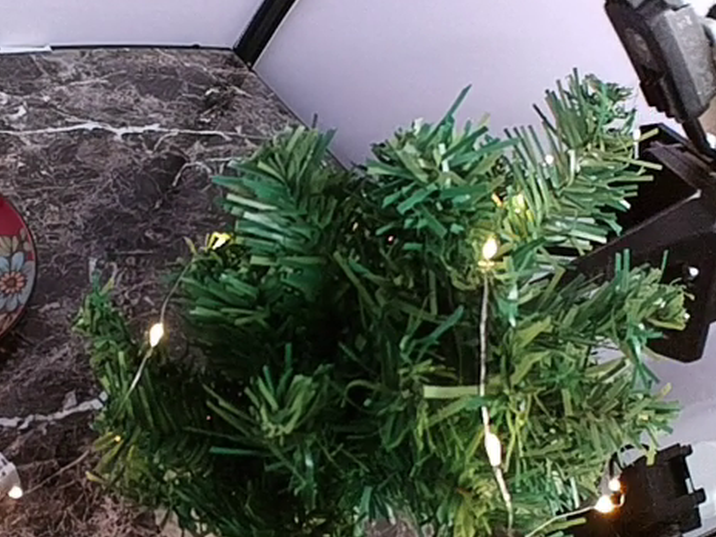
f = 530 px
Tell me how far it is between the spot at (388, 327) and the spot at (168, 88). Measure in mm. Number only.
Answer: 514
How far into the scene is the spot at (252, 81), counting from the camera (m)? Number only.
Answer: 0.674
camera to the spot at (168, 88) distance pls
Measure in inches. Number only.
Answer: 21.5
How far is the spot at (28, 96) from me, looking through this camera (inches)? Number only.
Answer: 16.0
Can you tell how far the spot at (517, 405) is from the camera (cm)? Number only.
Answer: 12.1
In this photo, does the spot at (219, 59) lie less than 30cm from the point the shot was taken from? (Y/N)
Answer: N
